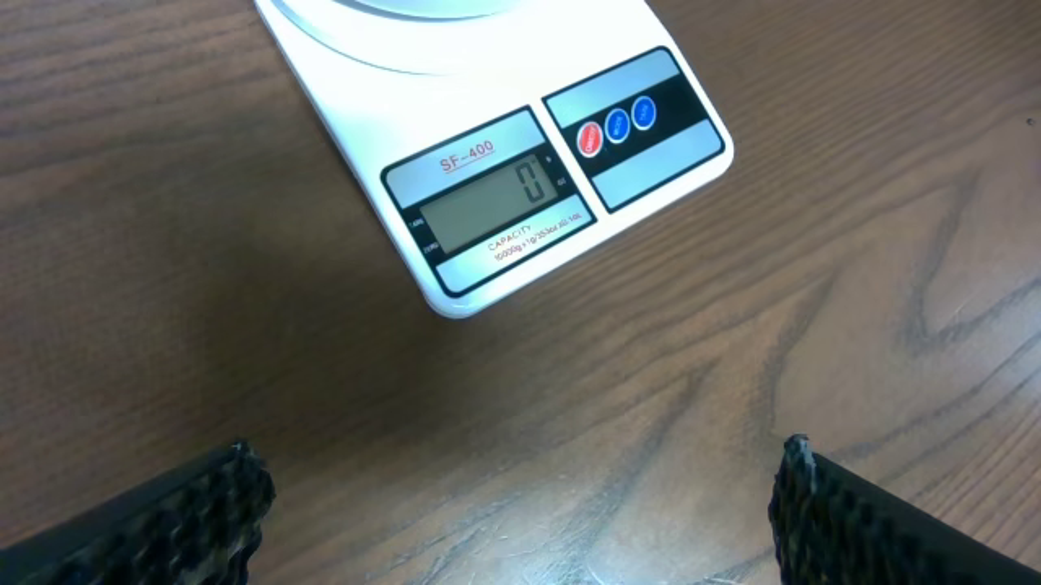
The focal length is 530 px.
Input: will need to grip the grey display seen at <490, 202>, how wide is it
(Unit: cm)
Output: 2.0 cm
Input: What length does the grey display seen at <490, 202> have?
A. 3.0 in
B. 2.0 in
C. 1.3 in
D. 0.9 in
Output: B
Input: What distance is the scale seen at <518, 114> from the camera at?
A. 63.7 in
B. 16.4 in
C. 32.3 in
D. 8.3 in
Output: D
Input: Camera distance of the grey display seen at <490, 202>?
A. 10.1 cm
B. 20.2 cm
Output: B
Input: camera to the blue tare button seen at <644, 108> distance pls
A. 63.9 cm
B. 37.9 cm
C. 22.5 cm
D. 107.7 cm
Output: C
